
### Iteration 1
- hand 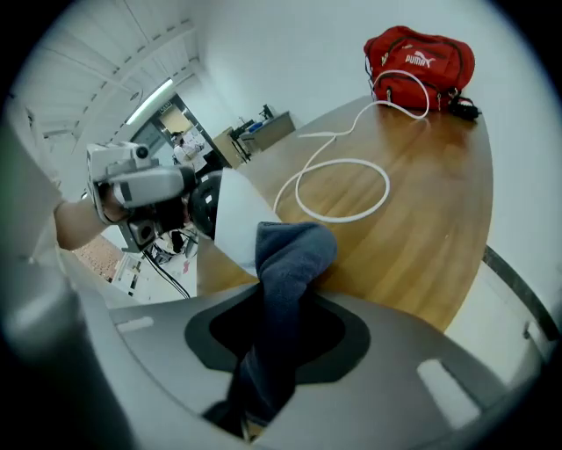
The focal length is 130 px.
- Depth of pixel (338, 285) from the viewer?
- The camera is 109 millimetres from pixel (338, 285).
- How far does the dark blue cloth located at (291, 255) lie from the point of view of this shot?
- Its depth is about 96 millimetres.
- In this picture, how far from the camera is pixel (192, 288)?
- I'd estimate 1337 millimetres.
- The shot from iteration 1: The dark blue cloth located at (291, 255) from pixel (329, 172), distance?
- I get 179 millimetres.

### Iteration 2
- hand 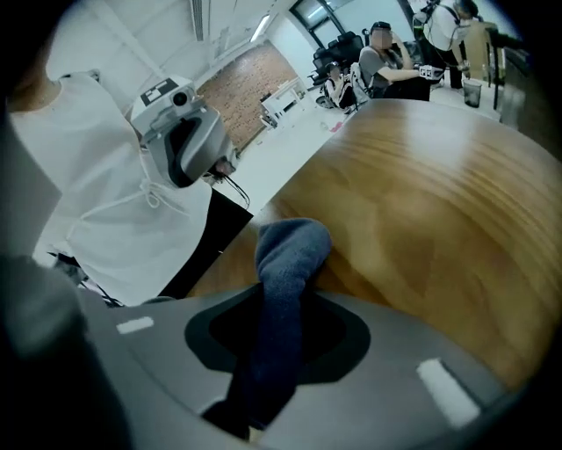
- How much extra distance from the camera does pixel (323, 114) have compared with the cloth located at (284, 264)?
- by 1745 millimetres
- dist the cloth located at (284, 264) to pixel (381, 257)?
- About 75 millimetres apart.
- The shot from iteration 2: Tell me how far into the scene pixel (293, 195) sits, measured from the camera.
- I'd estimate 188 millimetres.
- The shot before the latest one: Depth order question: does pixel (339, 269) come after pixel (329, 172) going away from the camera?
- no
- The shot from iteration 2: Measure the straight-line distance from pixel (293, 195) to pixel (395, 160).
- approx 134 millimetres
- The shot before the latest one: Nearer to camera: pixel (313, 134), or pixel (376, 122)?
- Pixel (376, 122), by the look of it.
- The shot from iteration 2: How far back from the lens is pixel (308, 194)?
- 170 millimetres from the camera.
